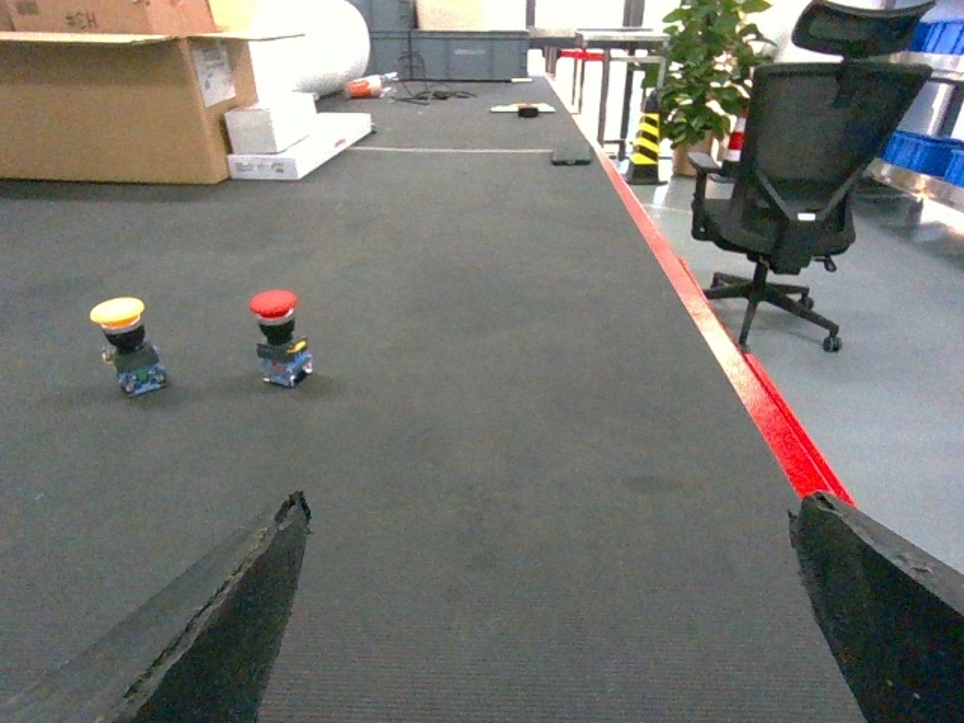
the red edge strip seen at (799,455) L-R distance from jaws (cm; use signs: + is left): -22.3
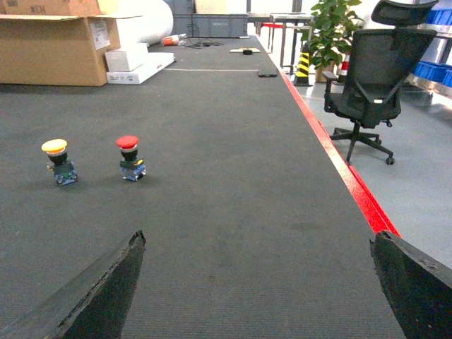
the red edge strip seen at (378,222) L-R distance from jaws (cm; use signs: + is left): -22.1
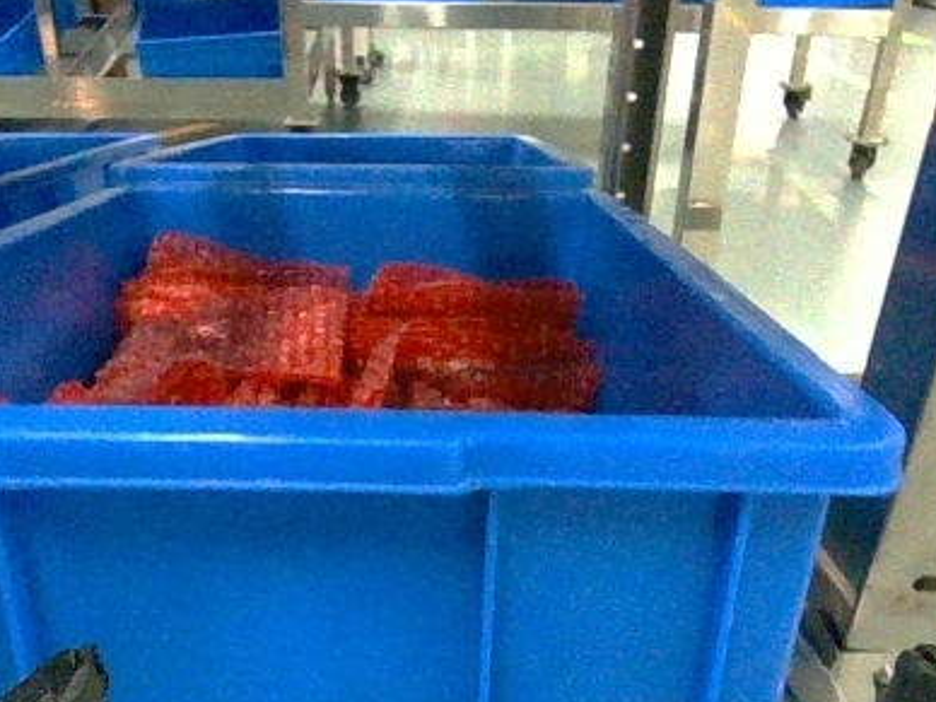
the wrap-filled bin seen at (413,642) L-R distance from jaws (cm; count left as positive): 0.7
